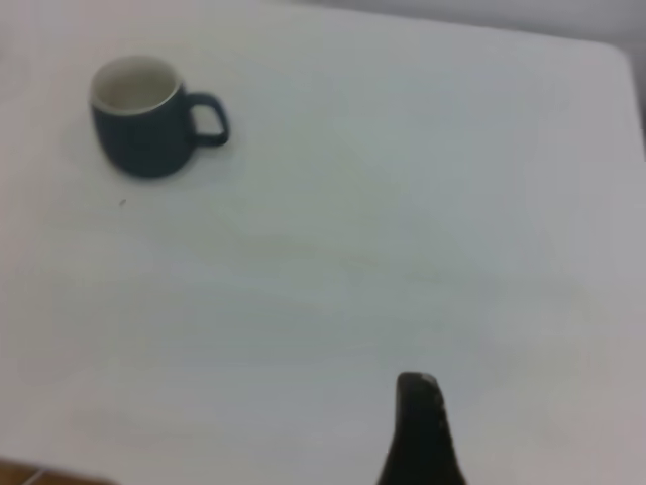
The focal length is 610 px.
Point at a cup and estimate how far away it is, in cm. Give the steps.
Location: (142, 103)
Opposite edges: (127, 57), (182, 166)
Span in the image = √((182 − 127)² + (166 − 57)²) = 122 px
Physical span ≈ 11.2 cm
Depth = focal length × physical span ÷ span in the image = 610 × 11.2 ÷ 122 = 56.0 cm
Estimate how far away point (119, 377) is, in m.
0.505
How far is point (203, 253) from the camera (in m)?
0.572
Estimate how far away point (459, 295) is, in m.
0.554
